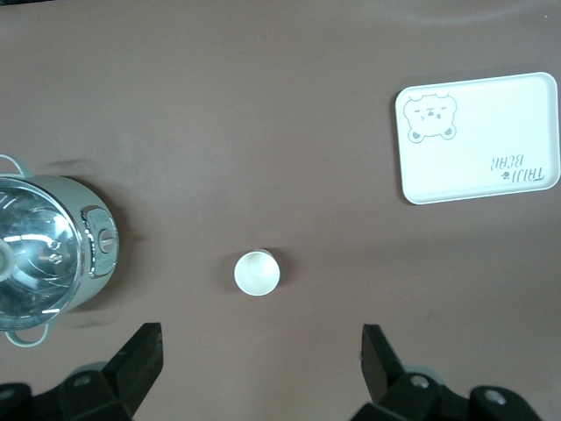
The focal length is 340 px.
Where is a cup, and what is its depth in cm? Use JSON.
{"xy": [256, 271], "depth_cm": 58.3}
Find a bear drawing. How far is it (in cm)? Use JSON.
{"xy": [429, 114], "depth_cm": 64.2}
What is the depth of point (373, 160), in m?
0.65
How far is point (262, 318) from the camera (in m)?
0.67
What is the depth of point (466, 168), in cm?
65.2
